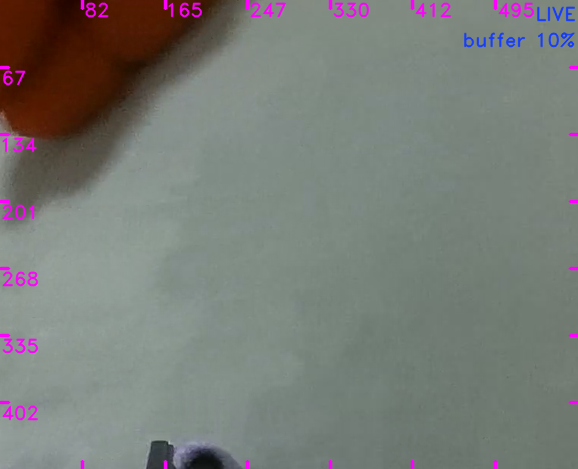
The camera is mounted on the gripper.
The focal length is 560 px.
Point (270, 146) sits 10 inches from the camera.
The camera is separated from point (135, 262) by 11 inches.
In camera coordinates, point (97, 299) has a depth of 11 inches.
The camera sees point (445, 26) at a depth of 9 inches.
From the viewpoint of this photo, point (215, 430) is 7 inches away.
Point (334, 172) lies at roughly 9 inches from the camera.
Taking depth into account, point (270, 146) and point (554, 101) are 5 inches apart.
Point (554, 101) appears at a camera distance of 7 inches.
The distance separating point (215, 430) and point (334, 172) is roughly 4 inches.
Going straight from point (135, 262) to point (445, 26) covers 7 inches.
